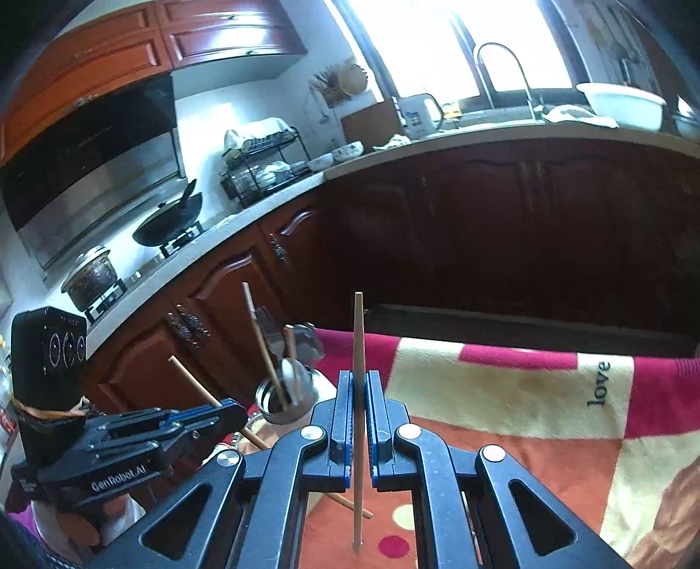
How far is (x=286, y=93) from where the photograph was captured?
53.26 inches

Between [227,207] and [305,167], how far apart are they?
0.479m

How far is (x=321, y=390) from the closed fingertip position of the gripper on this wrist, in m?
0.177

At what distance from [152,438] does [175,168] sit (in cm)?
132.9

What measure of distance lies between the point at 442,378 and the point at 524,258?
71.2 centimetres

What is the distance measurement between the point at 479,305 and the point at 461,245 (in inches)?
11.18

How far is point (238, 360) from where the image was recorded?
854 mm

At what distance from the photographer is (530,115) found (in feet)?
2.506

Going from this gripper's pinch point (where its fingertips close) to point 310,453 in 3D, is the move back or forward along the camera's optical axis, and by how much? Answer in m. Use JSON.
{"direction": "back", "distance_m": 0.057}

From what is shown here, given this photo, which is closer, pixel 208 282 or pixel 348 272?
pixel 208 282

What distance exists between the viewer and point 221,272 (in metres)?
0.781

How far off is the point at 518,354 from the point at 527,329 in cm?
81.2

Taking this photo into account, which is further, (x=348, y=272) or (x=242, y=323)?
(x=348, y=272)

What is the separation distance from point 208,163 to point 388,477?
5.055 feet

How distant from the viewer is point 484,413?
11.29 inches

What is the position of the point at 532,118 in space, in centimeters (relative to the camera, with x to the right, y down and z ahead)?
(79.4, -84.9, 76.1)

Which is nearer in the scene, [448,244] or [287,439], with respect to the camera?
[287,439]

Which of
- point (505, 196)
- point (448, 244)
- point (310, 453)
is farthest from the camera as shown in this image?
point (448, 244)

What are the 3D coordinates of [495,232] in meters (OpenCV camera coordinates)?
(0.488, -0.268, 0.801)

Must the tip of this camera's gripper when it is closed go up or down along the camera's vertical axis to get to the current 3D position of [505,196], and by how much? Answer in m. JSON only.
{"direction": "up", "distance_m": 0.398}

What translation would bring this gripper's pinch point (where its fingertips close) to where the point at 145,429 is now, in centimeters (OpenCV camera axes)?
(-14.6, 4.7, 0.5)

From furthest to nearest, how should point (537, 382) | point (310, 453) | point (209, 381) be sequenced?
point (209, 381)
point (537, 382)
point (310, 453)

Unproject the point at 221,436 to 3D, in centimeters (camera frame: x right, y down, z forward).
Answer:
(-8.3, 7.9, 14.3)

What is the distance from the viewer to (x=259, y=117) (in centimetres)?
128.9

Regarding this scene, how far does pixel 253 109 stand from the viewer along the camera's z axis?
124.7 cm

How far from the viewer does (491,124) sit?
3.007ft

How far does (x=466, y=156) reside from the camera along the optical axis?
2.256 feet
